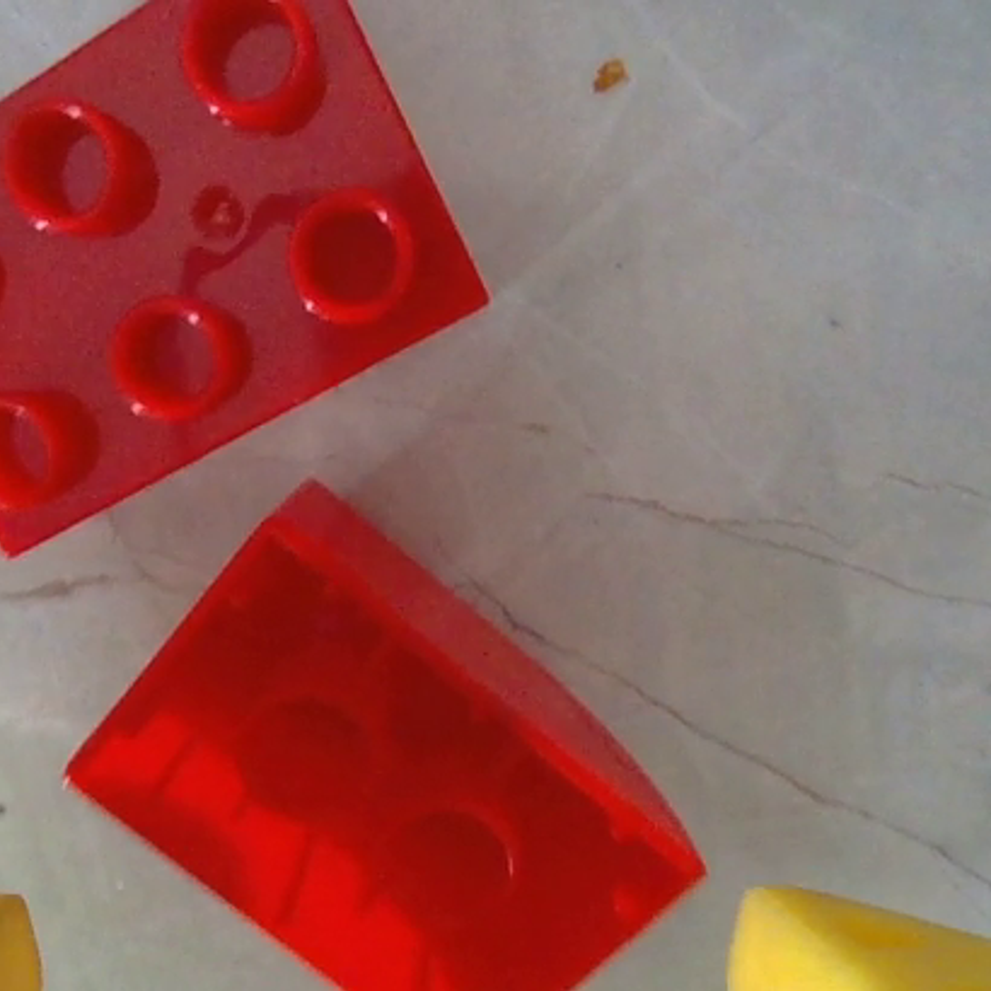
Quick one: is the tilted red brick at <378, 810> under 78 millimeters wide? yep
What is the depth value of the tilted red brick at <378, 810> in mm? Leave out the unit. 83
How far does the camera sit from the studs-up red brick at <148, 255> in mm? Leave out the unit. 76
